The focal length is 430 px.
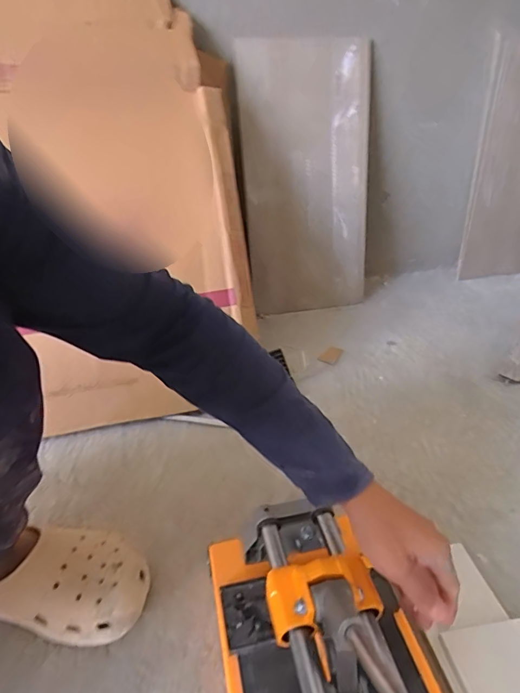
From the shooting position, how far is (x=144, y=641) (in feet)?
1.559

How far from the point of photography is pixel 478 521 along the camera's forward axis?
1.983 feet

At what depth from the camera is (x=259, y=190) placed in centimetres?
97.2

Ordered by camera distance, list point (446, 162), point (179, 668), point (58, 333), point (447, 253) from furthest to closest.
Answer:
point (447, 253)
point (446, 162)
point (179, 668)
point (58, 333)

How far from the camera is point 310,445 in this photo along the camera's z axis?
1.261ft

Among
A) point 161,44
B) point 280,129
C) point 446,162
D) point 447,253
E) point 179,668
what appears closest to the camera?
point 179,668

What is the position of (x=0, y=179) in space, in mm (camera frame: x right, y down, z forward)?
(-146, -94, 241)

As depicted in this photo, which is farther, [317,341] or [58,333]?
[317,341]

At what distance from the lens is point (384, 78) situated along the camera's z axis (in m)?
1.003

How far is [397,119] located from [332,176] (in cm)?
24.9

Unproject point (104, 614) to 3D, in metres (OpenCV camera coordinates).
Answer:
(-0.164, 0.283, 0.453)

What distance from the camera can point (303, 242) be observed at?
1044 mm

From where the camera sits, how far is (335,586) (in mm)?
382

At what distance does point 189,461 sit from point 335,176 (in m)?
0.717

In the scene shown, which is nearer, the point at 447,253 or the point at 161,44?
the point at 161,44

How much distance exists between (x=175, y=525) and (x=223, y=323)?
34.2 centimetres

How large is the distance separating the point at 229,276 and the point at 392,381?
1.289 ft

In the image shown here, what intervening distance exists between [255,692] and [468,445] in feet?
1.609

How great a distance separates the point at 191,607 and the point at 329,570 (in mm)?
204

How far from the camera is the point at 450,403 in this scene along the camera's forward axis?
80.1 cm

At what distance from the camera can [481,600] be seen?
0.493 meters

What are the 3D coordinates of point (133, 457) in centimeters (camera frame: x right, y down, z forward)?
(-20.2, 17.7, 68.6)

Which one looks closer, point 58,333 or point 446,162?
point 58,333
